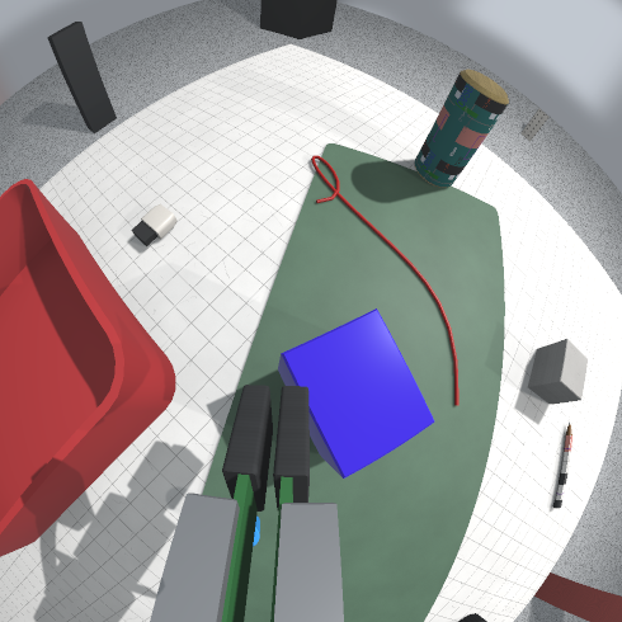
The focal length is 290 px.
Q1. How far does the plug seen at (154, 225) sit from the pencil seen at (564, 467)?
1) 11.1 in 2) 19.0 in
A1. 2)

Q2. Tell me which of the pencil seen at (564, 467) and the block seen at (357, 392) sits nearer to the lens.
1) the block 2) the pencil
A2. 1)

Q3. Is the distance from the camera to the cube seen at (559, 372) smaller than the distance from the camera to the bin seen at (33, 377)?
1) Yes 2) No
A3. 2)

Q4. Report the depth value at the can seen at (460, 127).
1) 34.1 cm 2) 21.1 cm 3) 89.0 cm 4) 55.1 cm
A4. 2)

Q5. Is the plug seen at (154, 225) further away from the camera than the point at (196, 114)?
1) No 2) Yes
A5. 1)

